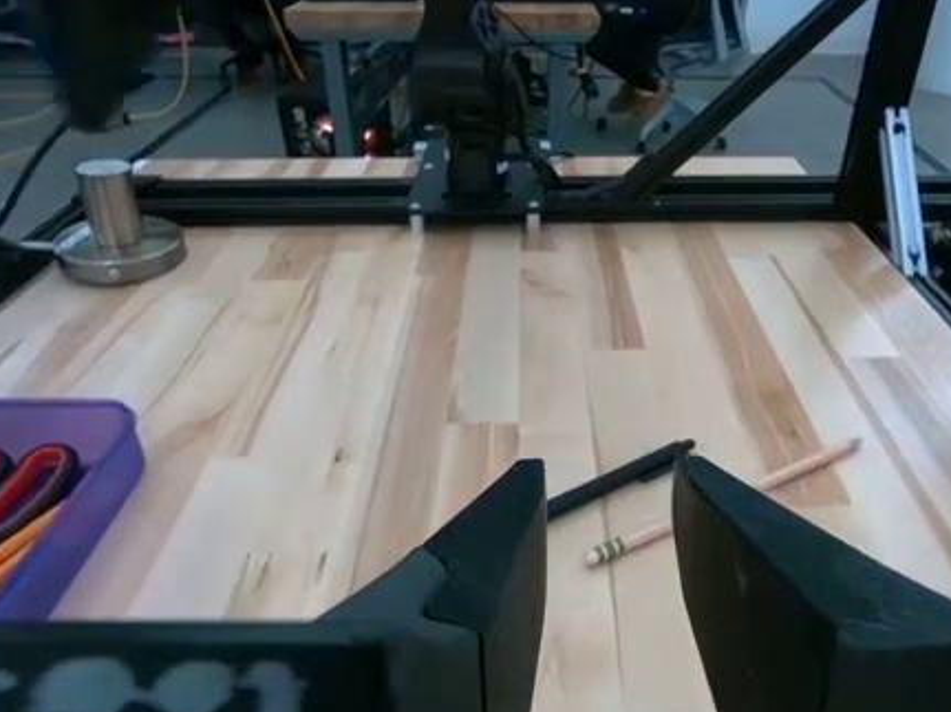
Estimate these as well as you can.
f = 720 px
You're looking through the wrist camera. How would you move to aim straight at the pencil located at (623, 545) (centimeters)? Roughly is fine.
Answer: right 2; down 15
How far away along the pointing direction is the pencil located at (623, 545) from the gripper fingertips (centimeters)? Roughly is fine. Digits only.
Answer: 21
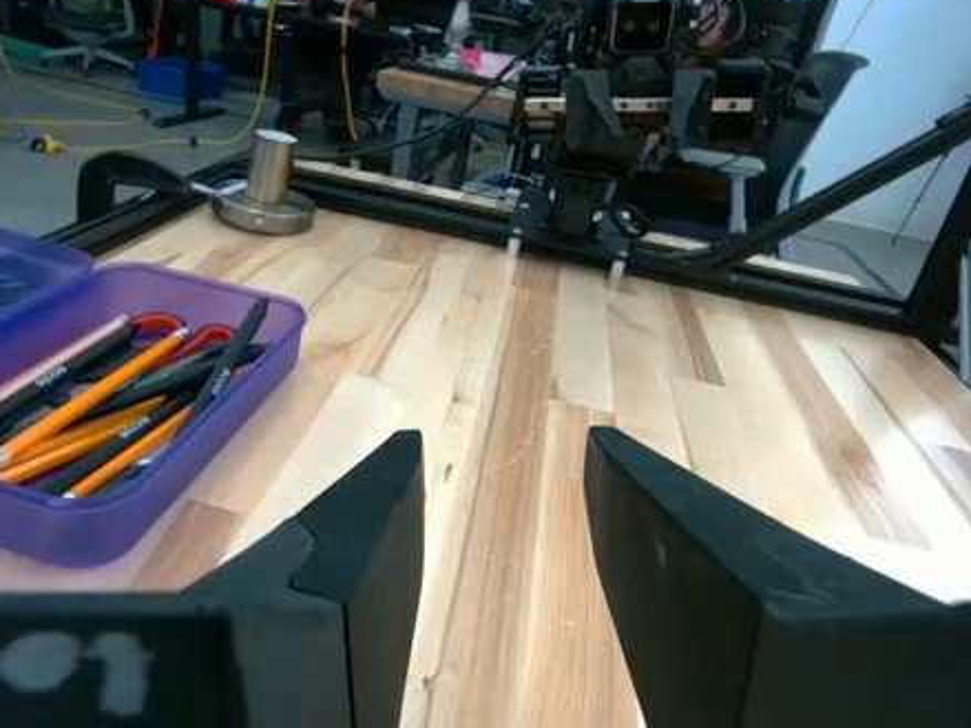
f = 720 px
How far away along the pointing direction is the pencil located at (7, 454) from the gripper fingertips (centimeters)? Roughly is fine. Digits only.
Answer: 18
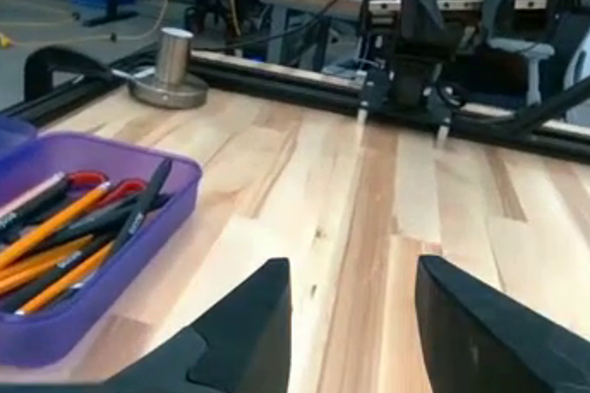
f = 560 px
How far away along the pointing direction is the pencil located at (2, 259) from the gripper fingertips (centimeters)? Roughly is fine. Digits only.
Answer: 20
